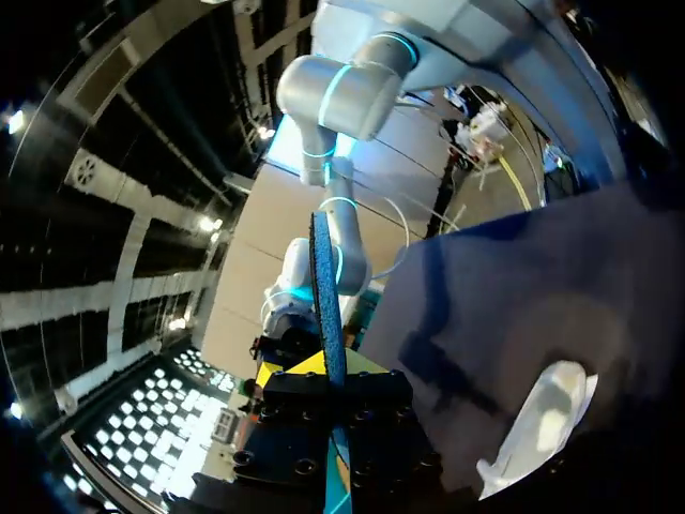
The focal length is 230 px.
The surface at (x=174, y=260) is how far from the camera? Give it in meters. About 5.412 meters.
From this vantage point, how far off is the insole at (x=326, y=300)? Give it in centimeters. About 9.1 centimeters.
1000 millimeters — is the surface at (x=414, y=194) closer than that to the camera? No.
